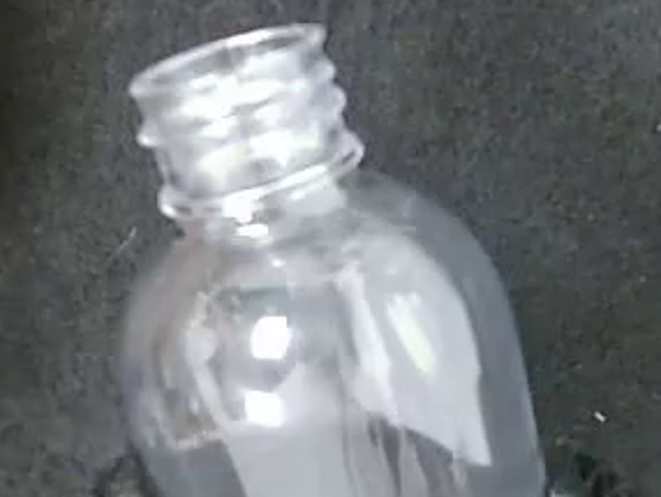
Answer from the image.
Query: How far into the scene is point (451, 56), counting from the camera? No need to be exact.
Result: 15 centimeters
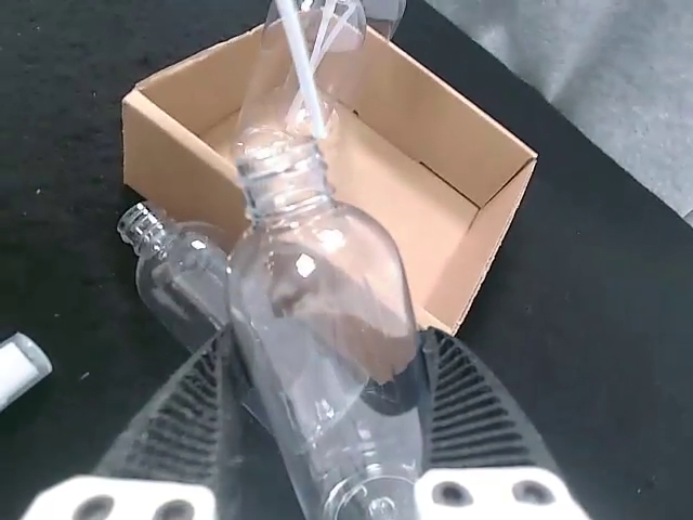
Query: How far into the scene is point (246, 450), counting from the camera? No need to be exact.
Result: 18 centimeters
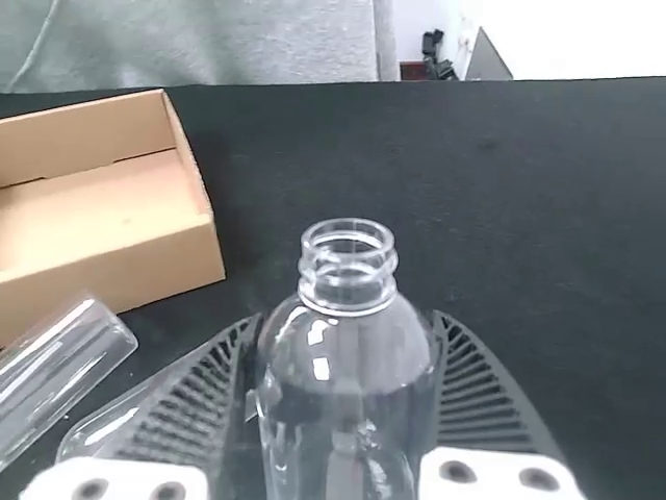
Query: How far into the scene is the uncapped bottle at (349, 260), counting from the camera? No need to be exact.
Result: 10 centimeters
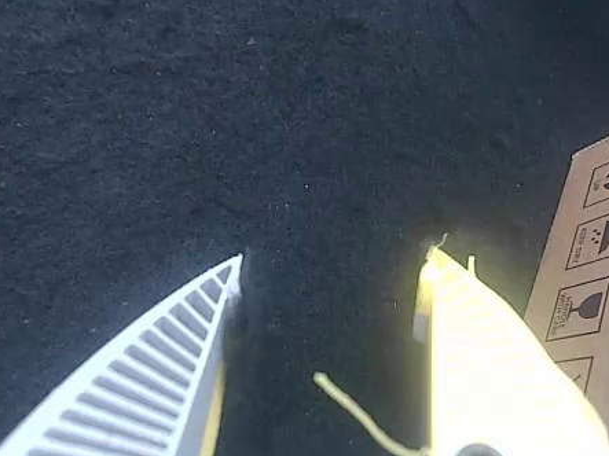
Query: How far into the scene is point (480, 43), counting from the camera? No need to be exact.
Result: 27 centimeters
